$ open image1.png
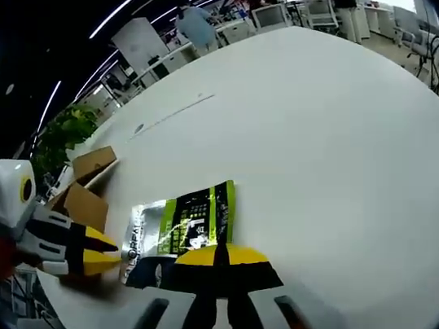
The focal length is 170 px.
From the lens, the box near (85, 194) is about 24.2 centimetres away.
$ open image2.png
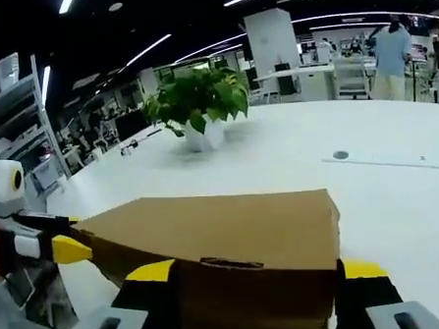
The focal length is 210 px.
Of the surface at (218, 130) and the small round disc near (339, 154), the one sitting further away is the surface at (218, 130).
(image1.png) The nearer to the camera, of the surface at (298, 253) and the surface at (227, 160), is the surface at (298, 253).
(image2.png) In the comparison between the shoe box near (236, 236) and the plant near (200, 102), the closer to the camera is the shoe box.
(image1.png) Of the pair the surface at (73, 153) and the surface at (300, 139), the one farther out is the surface at (73, 153).
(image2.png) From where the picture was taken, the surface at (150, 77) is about 570.7 centimetres away.
